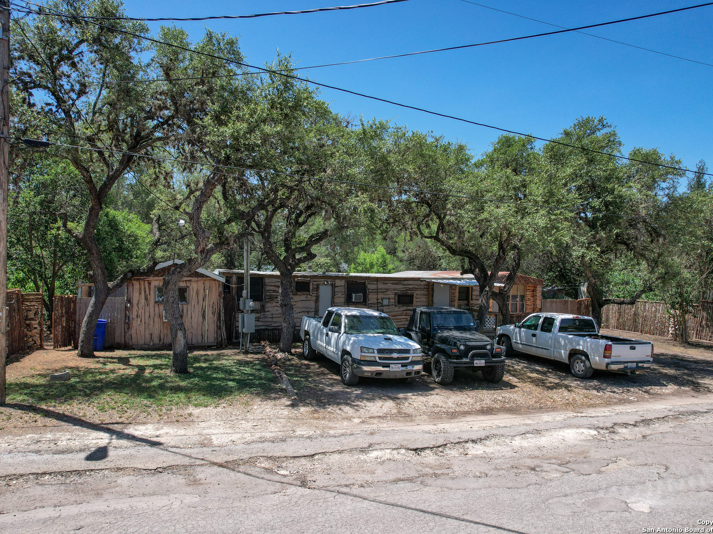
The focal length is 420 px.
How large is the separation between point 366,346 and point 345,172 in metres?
5.14

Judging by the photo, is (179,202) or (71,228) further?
(179,202)

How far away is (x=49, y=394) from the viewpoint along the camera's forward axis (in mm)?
8408

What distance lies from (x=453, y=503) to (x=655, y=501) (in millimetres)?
2468

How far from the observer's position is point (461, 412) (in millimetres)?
9264

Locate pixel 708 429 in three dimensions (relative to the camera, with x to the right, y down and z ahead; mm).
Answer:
(6906, 3190, 8453)

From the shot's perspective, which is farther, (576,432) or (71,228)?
(71,228)

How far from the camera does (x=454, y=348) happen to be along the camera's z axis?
11.2 metres

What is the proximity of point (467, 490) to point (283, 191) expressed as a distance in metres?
9.16

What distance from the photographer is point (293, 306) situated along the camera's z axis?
17968mm

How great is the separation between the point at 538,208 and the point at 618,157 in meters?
5.03

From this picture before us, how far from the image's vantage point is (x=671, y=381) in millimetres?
12813

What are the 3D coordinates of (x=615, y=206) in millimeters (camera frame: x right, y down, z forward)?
(9178, -2149, 15209)

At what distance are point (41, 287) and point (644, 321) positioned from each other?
29158 mm

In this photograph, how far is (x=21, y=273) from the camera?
54.6 feet

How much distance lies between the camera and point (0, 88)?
7.74 metres

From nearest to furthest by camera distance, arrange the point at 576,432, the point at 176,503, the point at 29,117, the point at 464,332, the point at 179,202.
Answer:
the point at 176,503, the point at 576,432, the point at 29,117, the point at 464,332, the point at 179,202

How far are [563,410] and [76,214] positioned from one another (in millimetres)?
17301

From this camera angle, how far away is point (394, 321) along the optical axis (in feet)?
63.9

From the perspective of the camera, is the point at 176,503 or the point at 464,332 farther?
the point at 464,332

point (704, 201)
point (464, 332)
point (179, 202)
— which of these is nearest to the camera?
point (464, 332)

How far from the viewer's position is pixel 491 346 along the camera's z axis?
11.5m

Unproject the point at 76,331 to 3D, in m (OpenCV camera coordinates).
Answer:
(-9.29, 2.13, 13.92)
